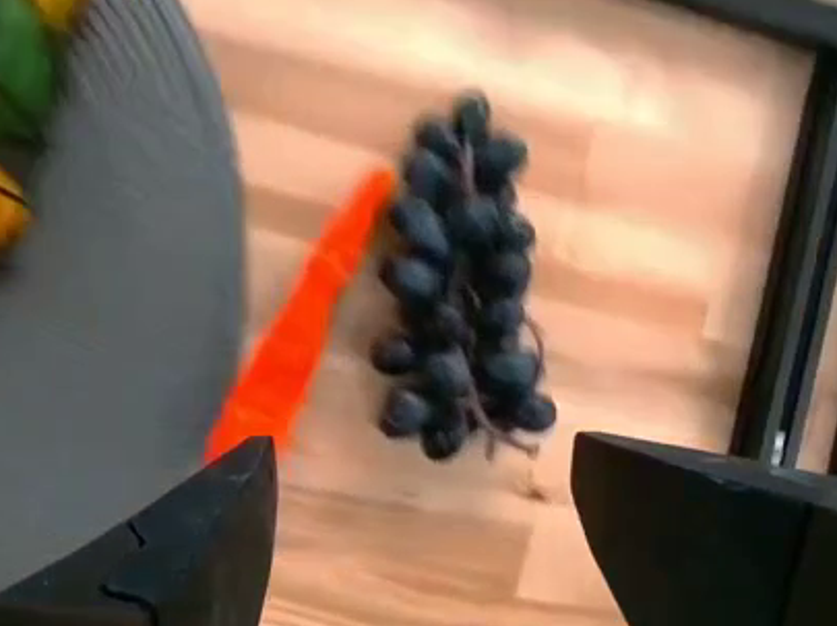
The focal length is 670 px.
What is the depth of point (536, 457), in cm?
30.8
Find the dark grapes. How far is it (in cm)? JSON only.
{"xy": [461, 284], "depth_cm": 26.3}
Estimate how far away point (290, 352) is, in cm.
26.7
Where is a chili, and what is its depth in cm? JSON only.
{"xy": [302, 335], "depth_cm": 26.8}
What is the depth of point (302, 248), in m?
0.287
